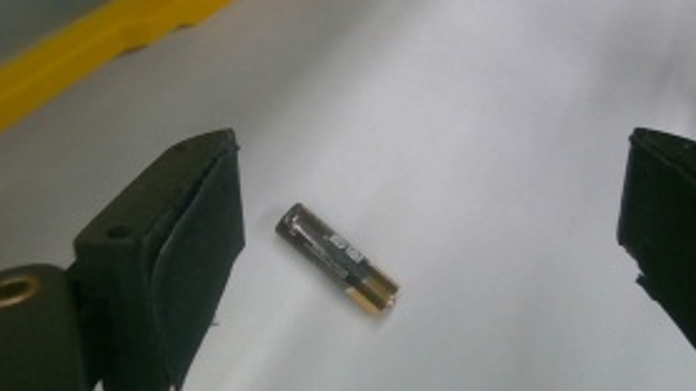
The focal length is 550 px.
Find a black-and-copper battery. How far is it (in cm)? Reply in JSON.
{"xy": [371, 289], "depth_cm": 19.7}
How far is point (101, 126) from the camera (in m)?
0.206
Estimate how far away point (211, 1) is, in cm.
23.8
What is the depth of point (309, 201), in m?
0.214
